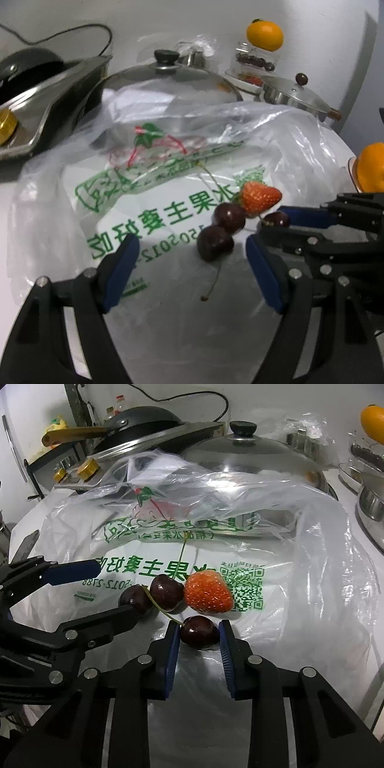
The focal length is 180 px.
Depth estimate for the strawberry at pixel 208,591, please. Maybe 12.0cm.
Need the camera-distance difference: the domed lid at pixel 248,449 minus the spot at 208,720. The domed lid at pixel 248,449 is farther by 10.7cm.
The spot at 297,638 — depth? 11.1cm.
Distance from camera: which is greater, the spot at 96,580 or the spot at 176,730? That's the spot at 96,580.
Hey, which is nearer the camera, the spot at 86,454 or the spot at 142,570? The spot at 142,570, by the look of it.
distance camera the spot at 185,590 I'd say 13.1cm.
